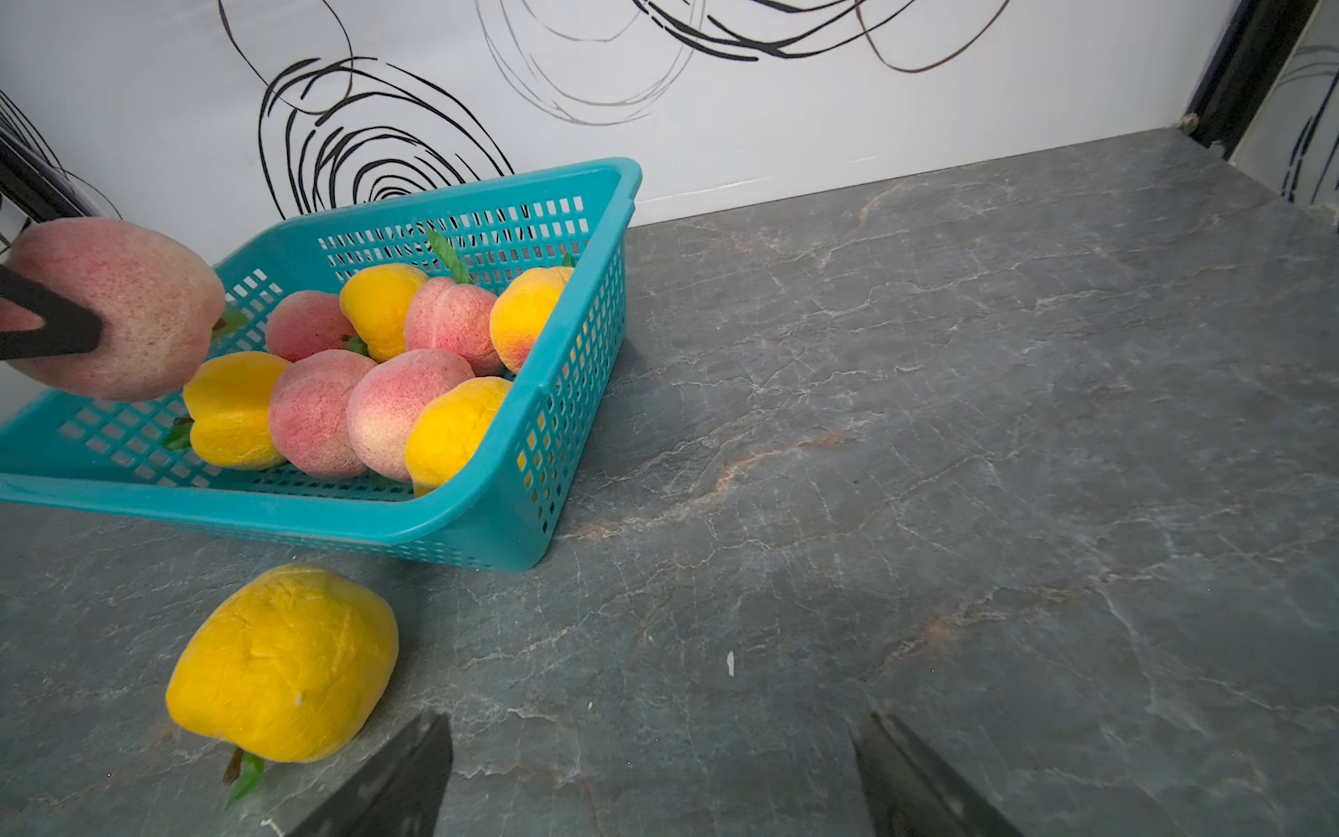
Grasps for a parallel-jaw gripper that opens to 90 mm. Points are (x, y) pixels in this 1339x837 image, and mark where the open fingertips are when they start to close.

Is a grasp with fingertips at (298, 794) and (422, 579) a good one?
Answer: No

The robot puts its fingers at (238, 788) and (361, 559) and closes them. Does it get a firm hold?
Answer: Yes

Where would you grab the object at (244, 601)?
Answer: [[223, 774], [361, 564]]

